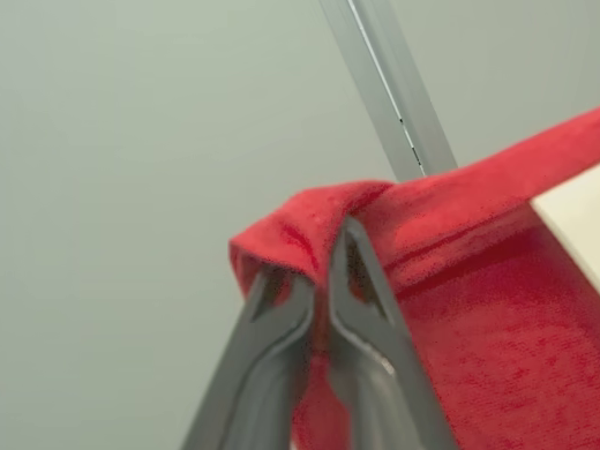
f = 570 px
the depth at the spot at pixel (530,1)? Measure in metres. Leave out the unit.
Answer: 0.673
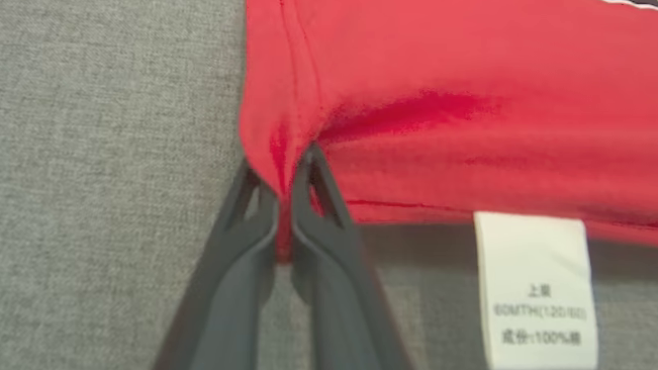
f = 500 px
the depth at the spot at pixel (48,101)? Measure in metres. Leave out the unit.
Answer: 0.134
